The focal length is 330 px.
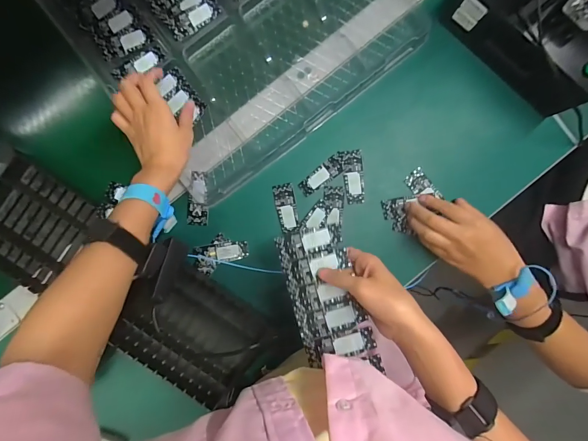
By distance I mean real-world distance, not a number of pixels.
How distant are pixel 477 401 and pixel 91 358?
12.89 inches

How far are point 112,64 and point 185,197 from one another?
20.5cm

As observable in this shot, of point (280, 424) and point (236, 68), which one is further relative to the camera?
point (236, 68)

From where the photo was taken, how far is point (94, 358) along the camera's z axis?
0.264 metres

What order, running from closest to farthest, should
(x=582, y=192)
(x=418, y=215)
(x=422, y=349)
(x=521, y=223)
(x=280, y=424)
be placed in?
(x=280, y=424), (x=422, y=349), (x=418, y=215), (x=582, y=192), (x=521, y=223)

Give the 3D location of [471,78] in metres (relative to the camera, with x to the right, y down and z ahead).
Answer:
(0.253, -0.202, 0.463)

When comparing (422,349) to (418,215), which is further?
(418,215)

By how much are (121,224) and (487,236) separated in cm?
41.2

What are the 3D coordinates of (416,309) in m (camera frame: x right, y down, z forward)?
(0.115, 0.083, 0.305)

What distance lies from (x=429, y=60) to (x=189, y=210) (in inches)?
15.60

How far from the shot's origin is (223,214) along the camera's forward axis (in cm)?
45.8

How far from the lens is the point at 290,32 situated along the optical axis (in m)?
0.454

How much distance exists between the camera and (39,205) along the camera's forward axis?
44.5 cm

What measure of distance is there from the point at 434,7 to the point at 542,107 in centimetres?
20.6

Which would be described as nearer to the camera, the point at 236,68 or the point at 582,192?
the point at 236,68

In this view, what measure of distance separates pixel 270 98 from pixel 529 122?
37.2cm

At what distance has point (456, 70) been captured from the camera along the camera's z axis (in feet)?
1.513

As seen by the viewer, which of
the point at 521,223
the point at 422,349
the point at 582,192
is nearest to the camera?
the point at 422,349

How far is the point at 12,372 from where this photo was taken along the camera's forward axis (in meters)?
0.209

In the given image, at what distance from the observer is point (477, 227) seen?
40.0 cm

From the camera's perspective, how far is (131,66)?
442mm

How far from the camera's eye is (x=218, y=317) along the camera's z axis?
0.459 metres

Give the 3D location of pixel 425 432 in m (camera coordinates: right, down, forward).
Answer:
(0.089, 0.143, 0.220)
